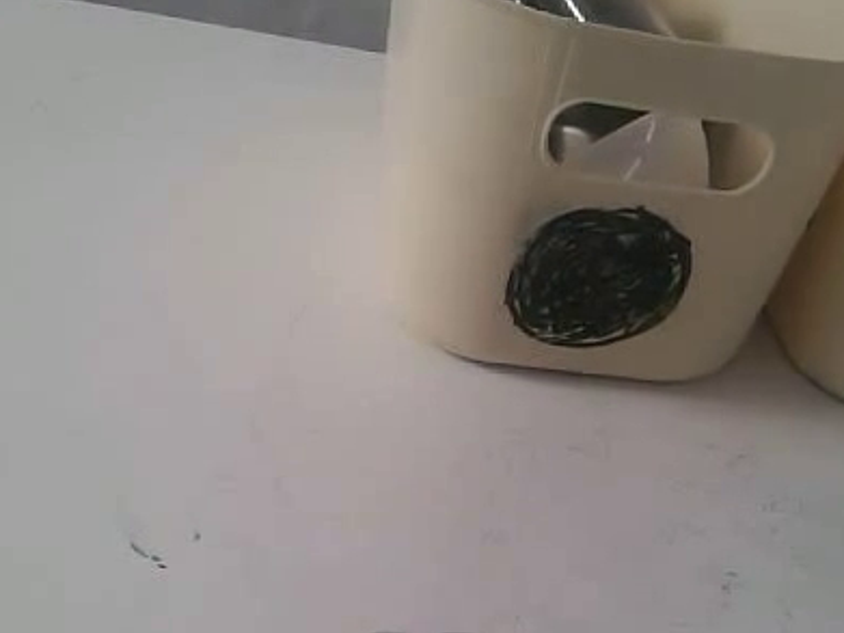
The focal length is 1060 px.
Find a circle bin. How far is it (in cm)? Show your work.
Pixel: (465, 199)
Endpoints: (393, 170), (836, 170)
Span in the image = 836 - 393 = 443 px
Physical span ≈ 15.5 cm
Depth = focal length * physical span / span in the image = 1060 * 15.5 / 443 = 37.1 cm
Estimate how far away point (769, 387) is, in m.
0.453
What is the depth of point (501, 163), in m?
0.356
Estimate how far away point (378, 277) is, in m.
0.469
